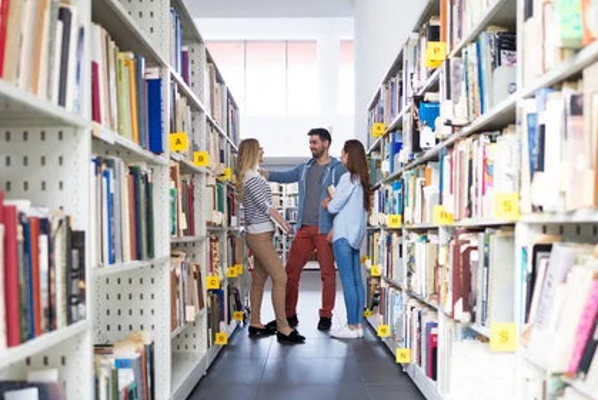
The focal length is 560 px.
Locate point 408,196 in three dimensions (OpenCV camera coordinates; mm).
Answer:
(646, -19, 3269)

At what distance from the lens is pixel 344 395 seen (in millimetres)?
2733

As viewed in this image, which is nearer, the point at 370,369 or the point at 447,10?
the point at 447,10

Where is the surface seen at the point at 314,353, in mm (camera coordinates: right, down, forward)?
(105, 1024, 3663)

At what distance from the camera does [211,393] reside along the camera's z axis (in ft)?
9.10

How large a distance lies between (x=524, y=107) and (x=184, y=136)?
4.74 feet

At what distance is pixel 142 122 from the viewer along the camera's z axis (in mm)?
2158

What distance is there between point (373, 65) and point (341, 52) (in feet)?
16.3

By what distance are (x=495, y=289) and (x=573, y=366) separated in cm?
64

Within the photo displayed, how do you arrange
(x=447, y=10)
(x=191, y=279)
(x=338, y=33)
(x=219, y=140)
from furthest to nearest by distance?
(x=338, y=33) → (x=219, y=140) → (x=191, y=279) → (x=447, y=10)

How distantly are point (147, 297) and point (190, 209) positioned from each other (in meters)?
0.86

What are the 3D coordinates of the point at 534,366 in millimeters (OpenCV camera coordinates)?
(628, 443, 1452)

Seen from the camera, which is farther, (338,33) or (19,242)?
(338,33)

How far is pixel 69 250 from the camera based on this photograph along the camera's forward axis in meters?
1.34

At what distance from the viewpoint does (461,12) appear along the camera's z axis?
7.54 ft

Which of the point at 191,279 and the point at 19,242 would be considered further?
the point at 191,279

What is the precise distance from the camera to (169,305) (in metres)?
2.32

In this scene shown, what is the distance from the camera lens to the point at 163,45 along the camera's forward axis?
2.40m

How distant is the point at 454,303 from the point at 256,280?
244 cm

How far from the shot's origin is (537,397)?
1.39 meters

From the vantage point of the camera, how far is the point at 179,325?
103 inches

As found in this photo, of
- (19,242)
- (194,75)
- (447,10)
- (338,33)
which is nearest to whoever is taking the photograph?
(19,242)

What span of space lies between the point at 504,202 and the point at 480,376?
869 mm
